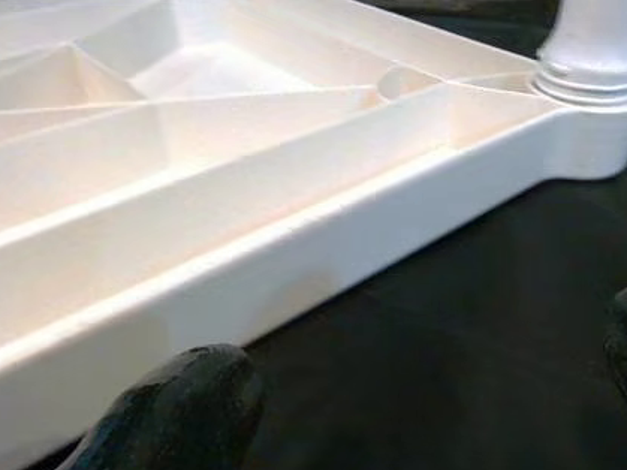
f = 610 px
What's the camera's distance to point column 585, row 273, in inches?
approx. 8.2 in
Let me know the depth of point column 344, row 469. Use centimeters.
approx. 14.6 cm
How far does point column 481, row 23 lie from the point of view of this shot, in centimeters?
approx. 47.5 cm
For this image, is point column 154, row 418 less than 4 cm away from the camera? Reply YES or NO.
NO
